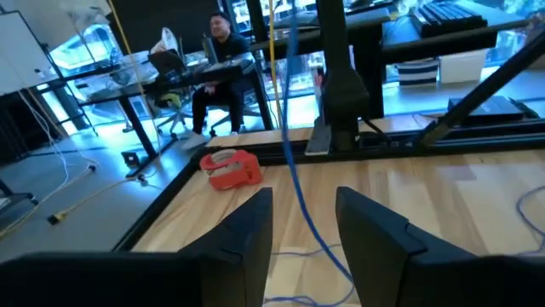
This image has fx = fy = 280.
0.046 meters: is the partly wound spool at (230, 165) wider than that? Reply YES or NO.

YES

